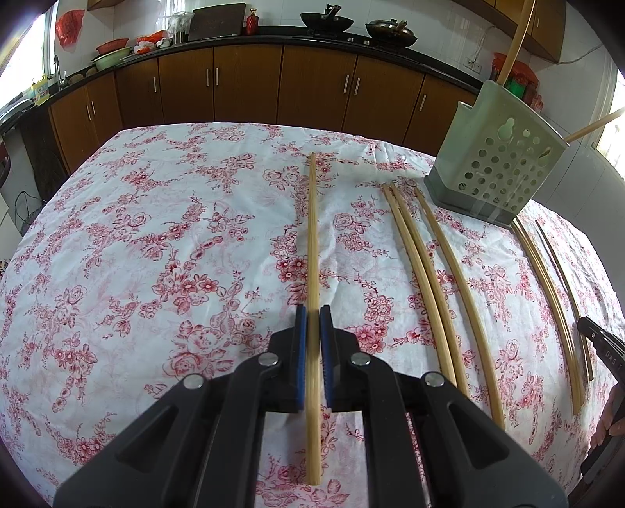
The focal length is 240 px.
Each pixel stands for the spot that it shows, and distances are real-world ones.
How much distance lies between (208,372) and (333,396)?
0.243 feet

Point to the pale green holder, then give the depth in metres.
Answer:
(496,156), 0.165 metres

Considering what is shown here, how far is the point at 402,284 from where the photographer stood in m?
0.155

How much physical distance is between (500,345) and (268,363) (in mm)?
171

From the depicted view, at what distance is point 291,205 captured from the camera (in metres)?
0.190

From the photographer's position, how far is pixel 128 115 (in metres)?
1.084

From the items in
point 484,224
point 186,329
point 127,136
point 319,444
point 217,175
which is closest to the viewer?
point 319,444

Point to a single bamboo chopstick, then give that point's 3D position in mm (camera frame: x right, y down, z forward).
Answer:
(313,235), at (1, -14, 169)

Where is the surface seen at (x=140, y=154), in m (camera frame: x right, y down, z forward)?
(-0.211, -0.124, 0.221)

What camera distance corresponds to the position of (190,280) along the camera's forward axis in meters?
0.135

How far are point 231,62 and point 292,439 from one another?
1.456 meters

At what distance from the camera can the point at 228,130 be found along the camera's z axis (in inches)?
10.65

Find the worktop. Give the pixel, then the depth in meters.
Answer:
[137, 235], 0.149 meters

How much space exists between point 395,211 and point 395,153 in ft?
0.427

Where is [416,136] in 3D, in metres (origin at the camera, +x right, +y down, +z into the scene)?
(0.639, -0.718, 1.228)

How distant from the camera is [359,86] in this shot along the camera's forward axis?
1031mm

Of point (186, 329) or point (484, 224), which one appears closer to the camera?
point (186, 329)

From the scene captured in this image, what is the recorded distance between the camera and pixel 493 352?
0.127 m

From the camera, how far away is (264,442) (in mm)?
86

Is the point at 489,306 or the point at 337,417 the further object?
the point at 489,306
